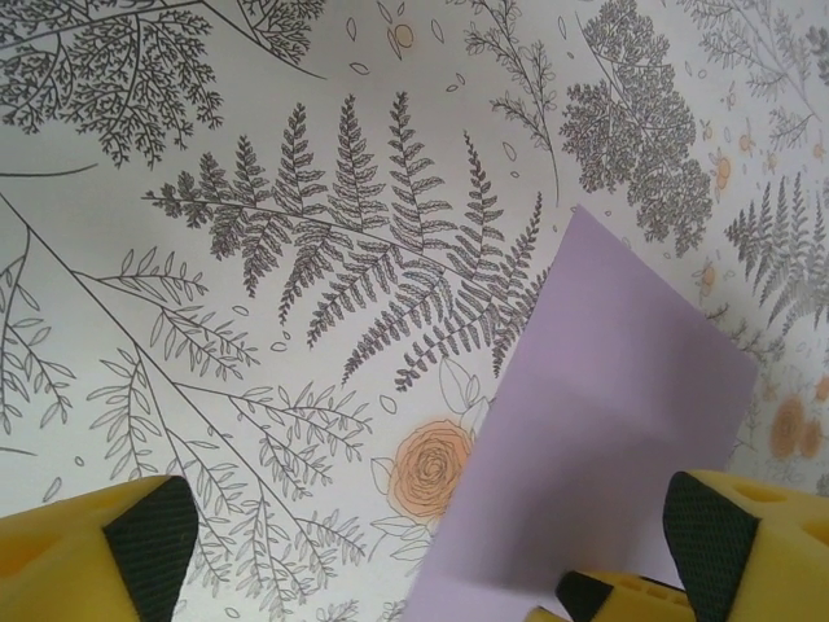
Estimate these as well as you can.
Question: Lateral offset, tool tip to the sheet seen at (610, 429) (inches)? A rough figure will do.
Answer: Right 4 inches

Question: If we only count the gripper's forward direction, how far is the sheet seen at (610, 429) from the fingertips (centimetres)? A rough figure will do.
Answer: 13 centimetres

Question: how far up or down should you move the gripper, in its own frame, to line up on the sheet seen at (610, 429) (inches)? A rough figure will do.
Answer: Down 4 inches

